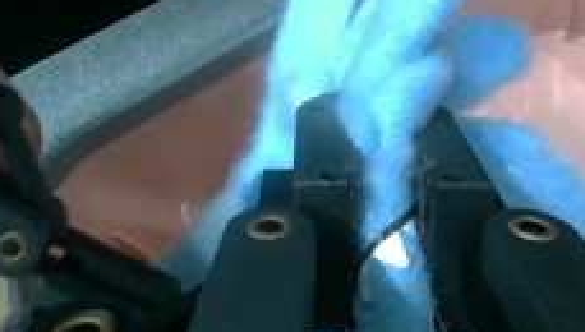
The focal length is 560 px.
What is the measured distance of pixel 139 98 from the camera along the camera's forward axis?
0.725ft

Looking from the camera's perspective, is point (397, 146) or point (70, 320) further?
point (397, 146)

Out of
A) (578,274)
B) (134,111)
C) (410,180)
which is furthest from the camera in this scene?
(134,111)

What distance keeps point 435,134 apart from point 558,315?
3.9 centimetres

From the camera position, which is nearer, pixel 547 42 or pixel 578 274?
pixel 578 274

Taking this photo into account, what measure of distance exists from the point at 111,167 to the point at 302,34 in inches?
6.29

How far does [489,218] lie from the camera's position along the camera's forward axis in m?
0.071

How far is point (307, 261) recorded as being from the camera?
64 millimetres

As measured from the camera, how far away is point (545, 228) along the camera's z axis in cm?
6.9

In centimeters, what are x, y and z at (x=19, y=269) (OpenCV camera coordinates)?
(-4.1, 1.5, 8.6)

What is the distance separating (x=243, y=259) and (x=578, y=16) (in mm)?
250

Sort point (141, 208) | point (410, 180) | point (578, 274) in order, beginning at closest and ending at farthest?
point (578, 274) < point (410, 180) < point (141, 208)

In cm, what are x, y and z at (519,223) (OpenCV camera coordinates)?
(2.9, 0.7, 7.0)

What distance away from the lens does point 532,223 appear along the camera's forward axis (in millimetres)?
70

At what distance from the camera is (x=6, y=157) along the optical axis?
9.4 cm

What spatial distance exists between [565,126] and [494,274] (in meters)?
0.207

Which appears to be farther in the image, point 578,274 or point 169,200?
point 169,200

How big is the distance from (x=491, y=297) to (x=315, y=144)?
0.104 ft

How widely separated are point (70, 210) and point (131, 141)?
0.037m

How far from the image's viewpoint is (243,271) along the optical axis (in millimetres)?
62

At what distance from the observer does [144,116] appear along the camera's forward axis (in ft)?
0.738

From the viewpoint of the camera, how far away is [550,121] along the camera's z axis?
0.247m

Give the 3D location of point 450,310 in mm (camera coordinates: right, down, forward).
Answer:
(22, 20, 78)
